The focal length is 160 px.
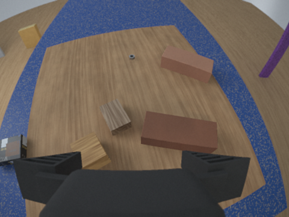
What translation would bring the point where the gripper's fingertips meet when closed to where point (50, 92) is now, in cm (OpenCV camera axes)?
(-20.0, -8.3, 17.0)

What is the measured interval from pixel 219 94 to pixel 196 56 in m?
0.098

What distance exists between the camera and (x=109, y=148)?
248 millimetres

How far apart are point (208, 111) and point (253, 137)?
11.3 cm

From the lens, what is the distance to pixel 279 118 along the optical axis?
1281mm

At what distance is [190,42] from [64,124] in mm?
396

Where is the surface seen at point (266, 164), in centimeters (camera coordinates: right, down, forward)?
(24.2, 10.8, 23.2)

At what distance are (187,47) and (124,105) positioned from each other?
0.254 m

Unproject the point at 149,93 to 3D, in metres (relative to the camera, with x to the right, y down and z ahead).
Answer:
(0.010, -0.029, 0.312)

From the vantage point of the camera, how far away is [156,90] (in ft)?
1.040

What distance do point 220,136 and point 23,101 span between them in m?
0.435

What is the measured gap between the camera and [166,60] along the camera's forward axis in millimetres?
330

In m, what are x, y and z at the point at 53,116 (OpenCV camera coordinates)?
(-0.182, 0.015, 0.277)

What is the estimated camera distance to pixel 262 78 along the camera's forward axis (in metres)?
1.595

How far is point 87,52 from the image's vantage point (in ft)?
1.265

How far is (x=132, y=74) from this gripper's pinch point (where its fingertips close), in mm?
235

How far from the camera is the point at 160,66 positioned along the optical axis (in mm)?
357

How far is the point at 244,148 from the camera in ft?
0.823

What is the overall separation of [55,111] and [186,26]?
0.479 m

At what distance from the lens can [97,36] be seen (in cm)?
43.1
